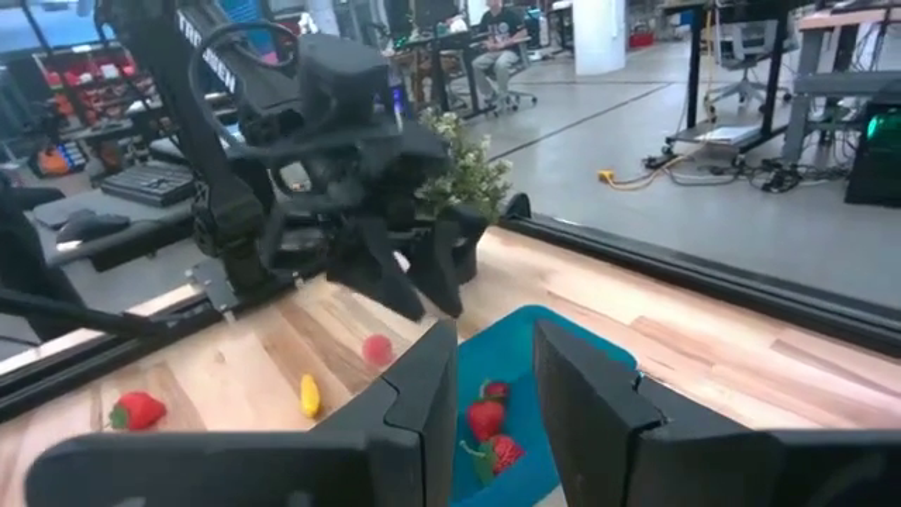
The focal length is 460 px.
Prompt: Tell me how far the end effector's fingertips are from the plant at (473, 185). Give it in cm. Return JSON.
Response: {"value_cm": 43.0}

